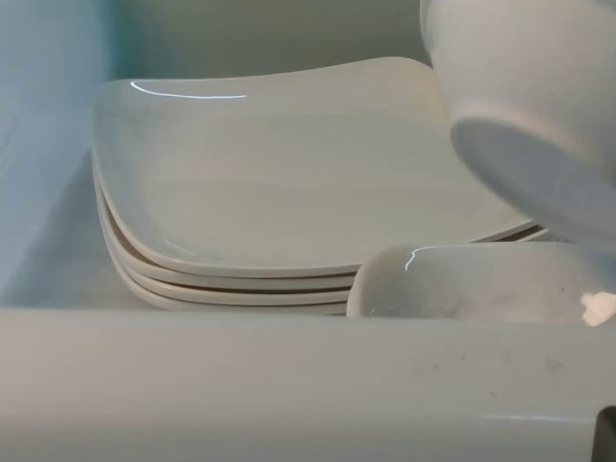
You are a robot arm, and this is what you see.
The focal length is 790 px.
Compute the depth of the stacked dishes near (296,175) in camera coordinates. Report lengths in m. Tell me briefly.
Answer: Roughly 0.457 m.
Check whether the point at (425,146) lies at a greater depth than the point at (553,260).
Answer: Yes
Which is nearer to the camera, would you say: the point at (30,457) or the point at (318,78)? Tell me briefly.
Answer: Should be the point at (30,457).
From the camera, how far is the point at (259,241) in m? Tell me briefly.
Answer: Depth: 0.395 m.
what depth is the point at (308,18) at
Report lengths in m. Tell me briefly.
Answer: Maybe 0.589 m.
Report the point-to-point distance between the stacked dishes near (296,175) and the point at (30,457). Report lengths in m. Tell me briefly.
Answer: Looks like 0.328 m.
